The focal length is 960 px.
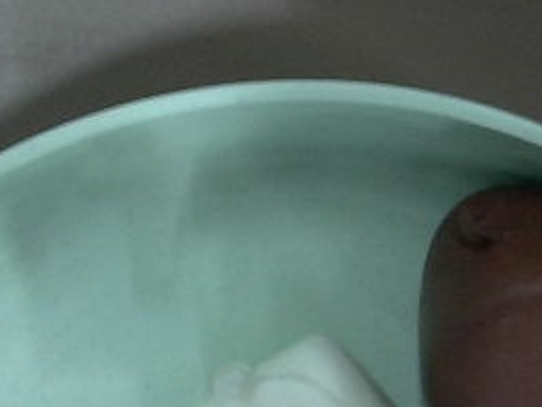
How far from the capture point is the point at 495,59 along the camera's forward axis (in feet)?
0.57

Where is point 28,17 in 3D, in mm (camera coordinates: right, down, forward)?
(-42, -32, 164)

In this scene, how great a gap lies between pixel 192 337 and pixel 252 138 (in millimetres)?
44

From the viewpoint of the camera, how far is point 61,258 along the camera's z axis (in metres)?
0.17

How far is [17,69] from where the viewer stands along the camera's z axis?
167 mm

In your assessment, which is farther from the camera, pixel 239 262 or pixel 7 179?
pixel 239 262

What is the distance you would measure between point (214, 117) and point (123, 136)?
0.01 metres

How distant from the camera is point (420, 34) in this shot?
170 mm

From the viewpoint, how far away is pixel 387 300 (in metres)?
0.18

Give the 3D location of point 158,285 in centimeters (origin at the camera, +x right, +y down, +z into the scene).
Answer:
(-2.1, 1.5, 17.8)

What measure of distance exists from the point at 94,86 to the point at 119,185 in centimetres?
1.9

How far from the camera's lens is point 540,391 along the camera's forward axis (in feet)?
0.49

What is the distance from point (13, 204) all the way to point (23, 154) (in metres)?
0.02

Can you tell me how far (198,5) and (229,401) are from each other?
2.64 inches

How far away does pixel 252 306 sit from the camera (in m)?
0.18

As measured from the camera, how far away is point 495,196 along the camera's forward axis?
161 mm

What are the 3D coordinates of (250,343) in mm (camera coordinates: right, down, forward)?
(-4, 27, 184)

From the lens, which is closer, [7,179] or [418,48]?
[7,179]

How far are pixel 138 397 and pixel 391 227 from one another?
0.193 ft

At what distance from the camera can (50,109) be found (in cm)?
17.1
